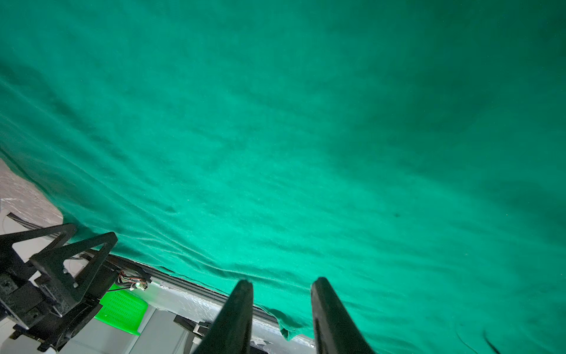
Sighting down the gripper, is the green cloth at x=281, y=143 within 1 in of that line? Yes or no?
No.

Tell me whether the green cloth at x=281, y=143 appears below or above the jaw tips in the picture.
Above.

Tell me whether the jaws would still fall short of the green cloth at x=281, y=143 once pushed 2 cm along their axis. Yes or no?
Yes.

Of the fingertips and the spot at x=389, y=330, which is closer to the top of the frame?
The fingertips.

